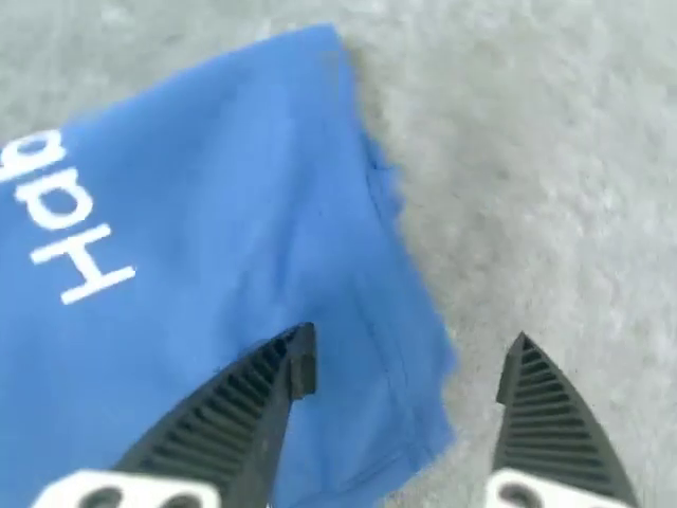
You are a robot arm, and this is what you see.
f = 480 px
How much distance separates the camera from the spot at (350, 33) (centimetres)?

17.7

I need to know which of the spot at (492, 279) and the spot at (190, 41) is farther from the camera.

spot at (492, 279)

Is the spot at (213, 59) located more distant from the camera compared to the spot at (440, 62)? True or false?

false

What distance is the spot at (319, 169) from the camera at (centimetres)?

17.5

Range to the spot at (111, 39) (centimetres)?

15.0

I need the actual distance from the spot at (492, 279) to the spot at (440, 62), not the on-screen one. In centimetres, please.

9.4

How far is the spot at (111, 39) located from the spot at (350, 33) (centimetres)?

8.1

